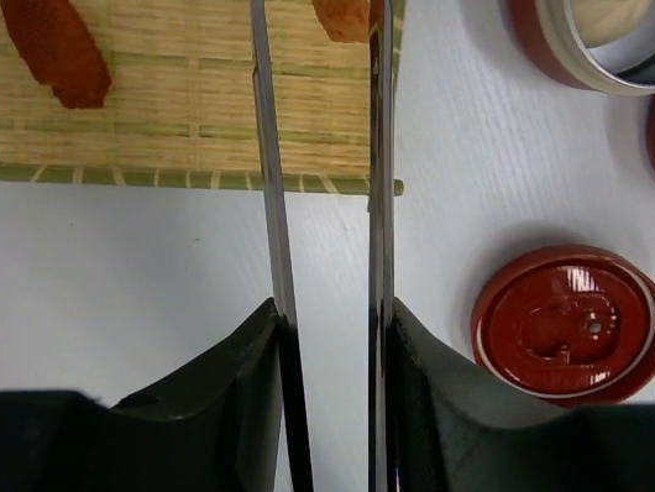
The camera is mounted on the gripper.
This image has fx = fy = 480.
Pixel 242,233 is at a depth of 28 centimetres.
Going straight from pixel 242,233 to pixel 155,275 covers 6 centimetres.
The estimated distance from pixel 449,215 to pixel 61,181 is 22 centimetres.
